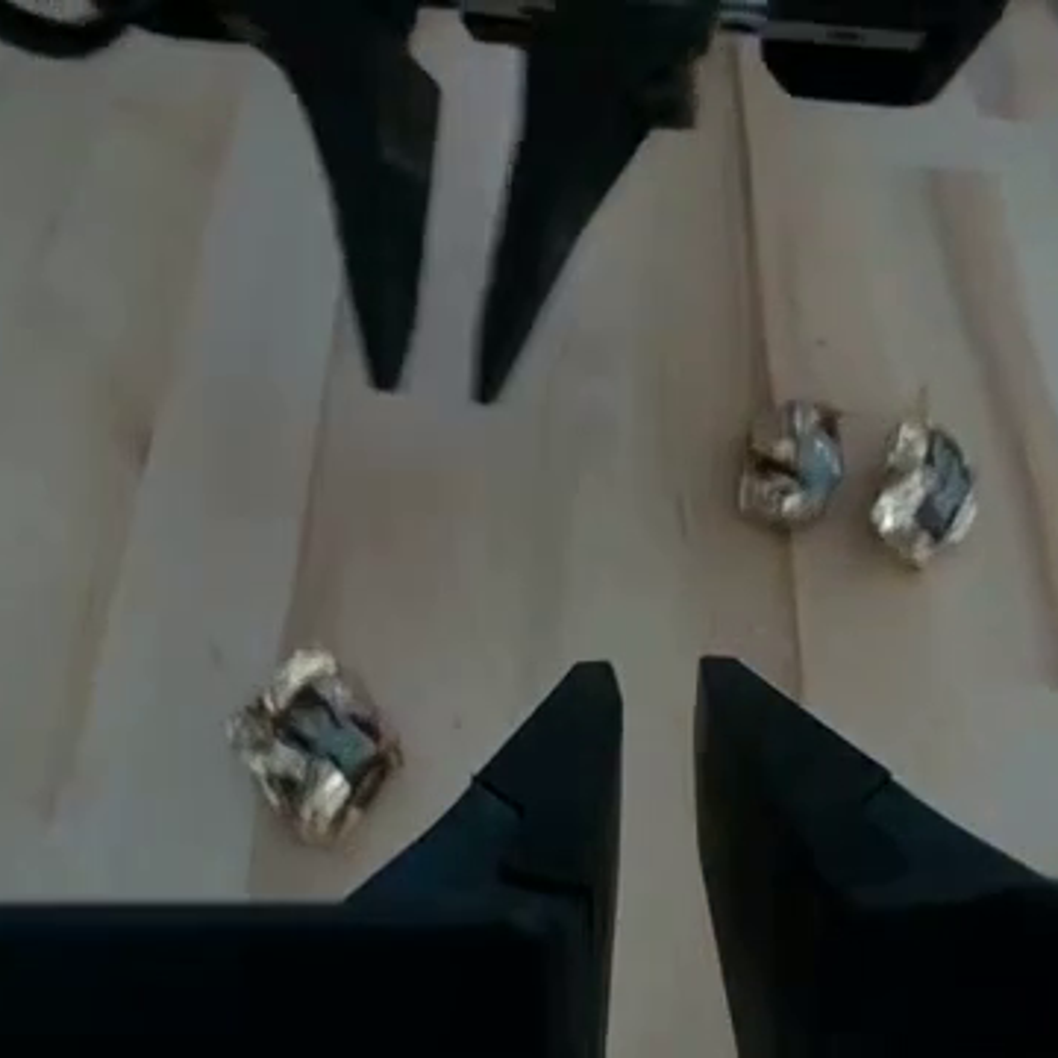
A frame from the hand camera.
From the camera's perspective, is 'to the right of the gold foil-wrapped candy @ (312, 739)' a wrong description of where the gold foil candy @ (927, 501) is?
Answer: no
Which side should I shove the gold foil-wrapped candy @ (312, 739) from, right or left, so it slides out of the frame across the closer side edge?
Answer: right
When the gold foil candy @ (927, 501) is dragged toward the photo's centre, which side of it trails, right or left?
Answer: right
